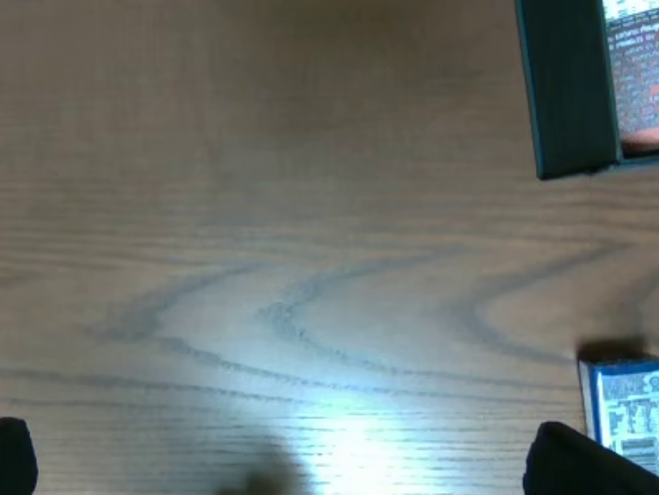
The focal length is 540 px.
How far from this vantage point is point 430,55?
33.0cm

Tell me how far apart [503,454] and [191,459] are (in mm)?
198

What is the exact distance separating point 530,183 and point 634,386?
129 millimetres

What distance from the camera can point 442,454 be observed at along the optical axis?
344 millimetres

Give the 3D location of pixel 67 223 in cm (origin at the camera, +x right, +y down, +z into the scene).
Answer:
(-16.9, -1.6, 33.1)

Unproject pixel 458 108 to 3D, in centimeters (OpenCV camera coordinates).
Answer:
(7.6, -8.2, 33.2)

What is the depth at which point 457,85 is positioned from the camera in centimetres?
33.1

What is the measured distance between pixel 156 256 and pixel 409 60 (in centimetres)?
19.5

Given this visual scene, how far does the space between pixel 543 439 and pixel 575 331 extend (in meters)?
0.274

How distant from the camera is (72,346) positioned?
336 millimetres

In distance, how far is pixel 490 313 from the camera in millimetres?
340

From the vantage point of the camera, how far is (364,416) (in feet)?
1.122

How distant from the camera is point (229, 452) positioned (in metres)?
0.342

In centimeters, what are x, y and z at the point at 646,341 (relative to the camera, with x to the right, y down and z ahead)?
(19.0, 5.7, 34.3)

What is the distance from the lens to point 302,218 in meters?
0.334

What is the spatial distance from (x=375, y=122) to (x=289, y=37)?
7.3cm

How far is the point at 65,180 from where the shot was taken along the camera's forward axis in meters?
0.329

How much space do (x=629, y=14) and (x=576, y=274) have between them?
145 millimetres
